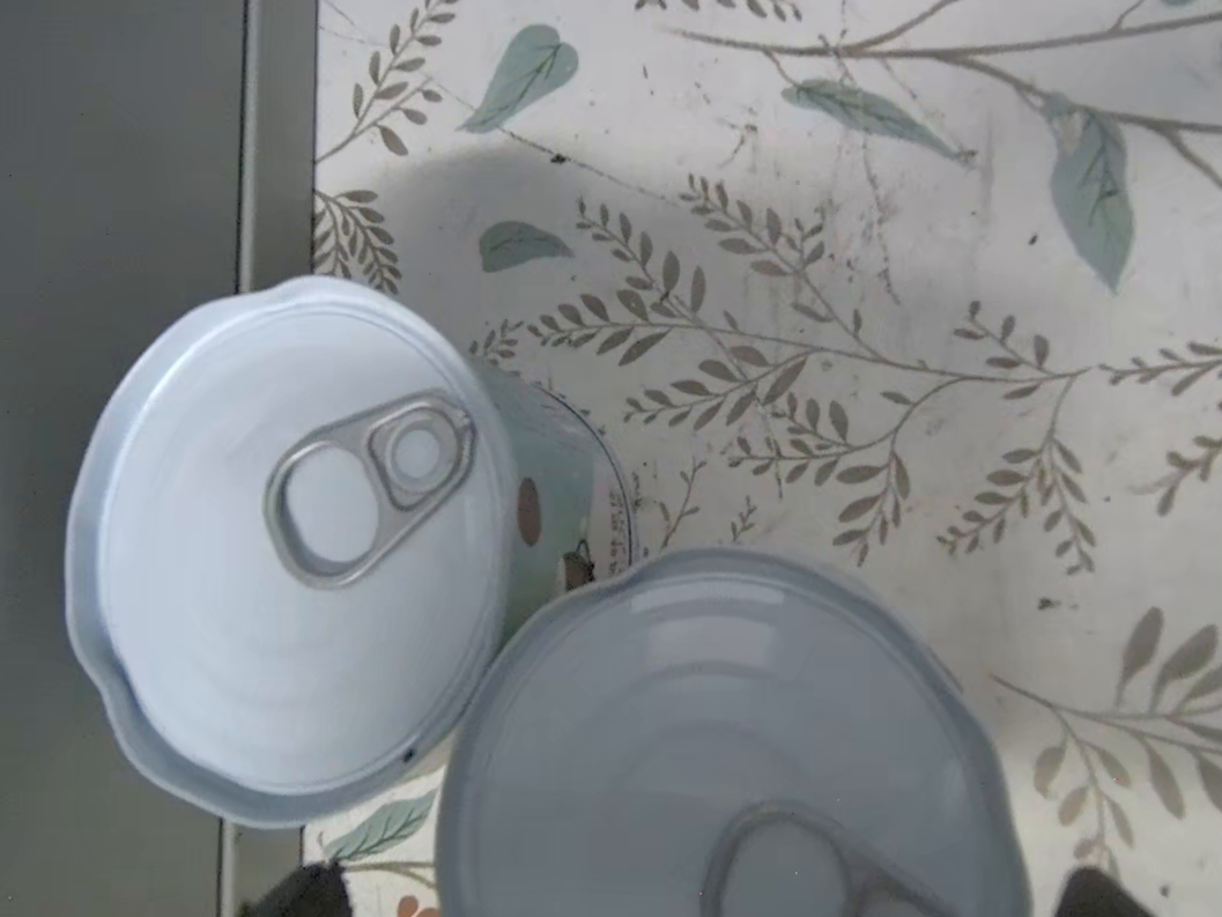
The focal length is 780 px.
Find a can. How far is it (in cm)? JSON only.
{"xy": [335, 507], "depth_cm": 11.5}
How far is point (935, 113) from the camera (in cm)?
16.6
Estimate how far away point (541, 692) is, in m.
0.104
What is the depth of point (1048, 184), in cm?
16.0
